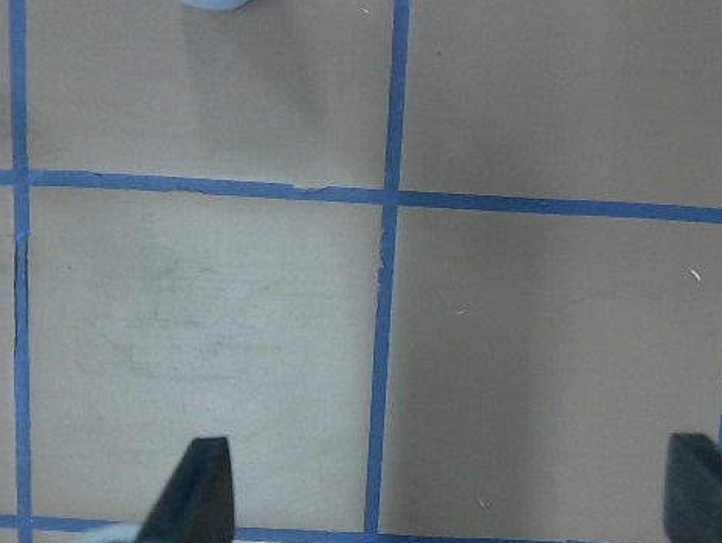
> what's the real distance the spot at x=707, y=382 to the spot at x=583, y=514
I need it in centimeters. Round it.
12 centimeters
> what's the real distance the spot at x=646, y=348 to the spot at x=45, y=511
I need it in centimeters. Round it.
43 centimeters
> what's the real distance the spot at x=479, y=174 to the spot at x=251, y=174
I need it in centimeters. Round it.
15 centimeters
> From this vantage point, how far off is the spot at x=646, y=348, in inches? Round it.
Roughly 19 inches from the viewpoint.
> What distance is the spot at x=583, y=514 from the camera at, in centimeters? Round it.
The camera is 50 centimeters from the spot at x=583, y=514.
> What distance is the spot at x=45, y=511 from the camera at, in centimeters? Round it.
Roughly 51 centimeters from the viewpoint.
